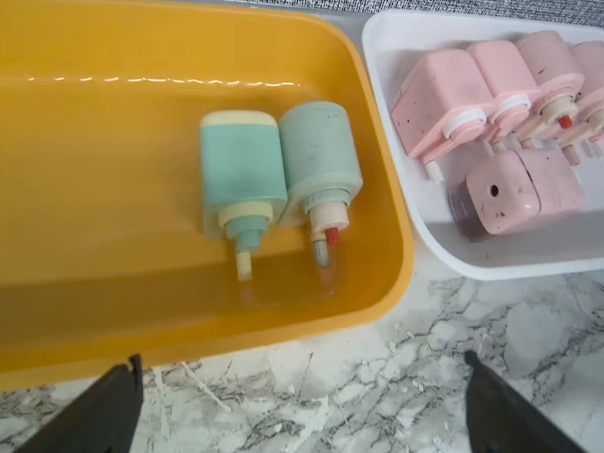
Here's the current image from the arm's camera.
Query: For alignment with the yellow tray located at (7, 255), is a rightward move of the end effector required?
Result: No.
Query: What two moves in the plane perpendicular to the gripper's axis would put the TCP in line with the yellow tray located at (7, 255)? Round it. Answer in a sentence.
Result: The alignment correction needed for the yellow tray located at (7, 255) in the end effector's frame is 20cm left and 6cm down.
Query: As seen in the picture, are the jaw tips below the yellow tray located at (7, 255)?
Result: Yes.
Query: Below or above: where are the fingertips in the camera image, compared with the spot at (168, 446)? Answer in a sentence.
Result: In the camera image, the fingertips are above the spot at (168, 446).
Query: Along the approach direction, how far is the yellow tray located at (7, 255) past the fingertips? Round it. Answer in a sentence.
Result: Along where the gripper points, the separation between its tips and the yellow tray located at (7, 255) is 13cm.
